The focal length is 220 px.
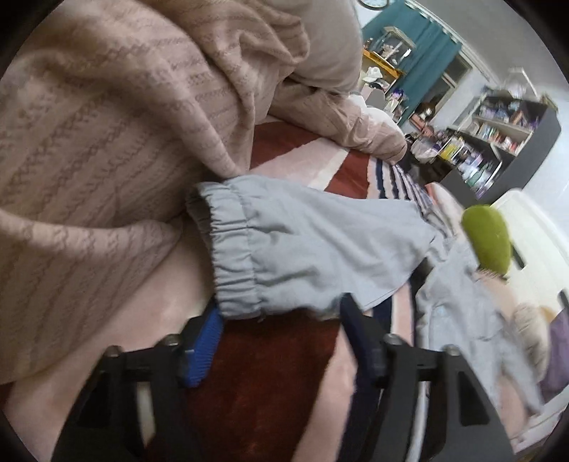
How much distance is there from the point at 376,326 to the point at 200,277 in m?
0.094

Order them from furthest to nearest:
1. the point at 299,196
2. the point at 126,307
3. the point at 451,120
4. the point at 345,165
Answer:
the point at 451,120, the point at 345,165, the point at 299,196, the point at 126,307

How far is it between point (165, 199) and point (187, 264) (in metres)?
0.038

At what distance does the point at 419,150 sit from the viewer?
5.308 ft

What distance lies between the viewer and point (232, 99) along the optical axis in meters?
0.119

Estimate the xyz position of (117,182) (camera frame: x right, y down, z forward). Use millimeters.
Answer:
(-65, -22, 65)

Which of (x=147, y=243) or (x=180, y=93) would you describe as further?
(x=147, y=243)

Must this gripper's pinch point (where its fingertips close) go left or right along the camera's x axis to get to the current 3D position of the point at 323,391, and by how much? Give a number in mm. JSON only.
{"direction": "right", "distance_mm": 24}

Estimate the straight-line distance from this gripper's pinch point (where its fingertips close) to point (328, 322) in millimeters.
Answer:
43

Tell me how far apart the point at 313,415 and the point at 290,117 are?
1.555 feet

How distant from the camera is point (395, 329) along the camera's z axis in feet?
0.585

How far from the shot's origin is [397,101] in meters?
1.981

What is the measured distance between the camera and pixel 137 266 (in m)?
0.088

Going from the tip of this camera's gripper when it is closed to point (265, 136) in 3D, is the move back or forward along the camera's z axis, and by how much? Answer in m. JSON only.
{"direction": "forward", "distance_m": 0.154}

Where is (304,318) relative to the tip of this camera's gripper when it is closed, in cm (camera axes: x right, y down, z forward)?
(1.4, 1.7, 0.5)

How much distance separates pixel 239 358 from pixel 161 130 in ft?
0.376

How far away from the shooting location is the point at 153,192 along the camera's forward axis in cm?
9.2

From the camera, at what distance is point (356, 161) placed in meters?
0.504

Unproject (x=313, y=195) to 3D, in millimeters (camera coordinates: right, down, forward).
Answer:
(25, -37, 180)

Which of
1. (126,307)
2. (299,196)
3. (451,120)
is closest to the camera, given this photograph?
(126,307)

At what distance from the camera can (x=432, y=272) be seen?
25.1cm

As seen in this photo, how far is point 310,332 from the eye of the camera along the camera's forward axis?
0.131 meters

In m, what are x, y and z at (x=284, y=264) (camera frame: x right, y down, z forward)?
(0.000, 0.012, 0.102)

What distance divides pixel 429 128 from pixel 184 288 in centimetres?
316.2

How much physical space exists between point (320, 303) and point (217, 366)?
6.1 centimetres

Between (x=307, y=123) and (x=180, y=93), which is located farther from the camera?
(x=307, y=123)
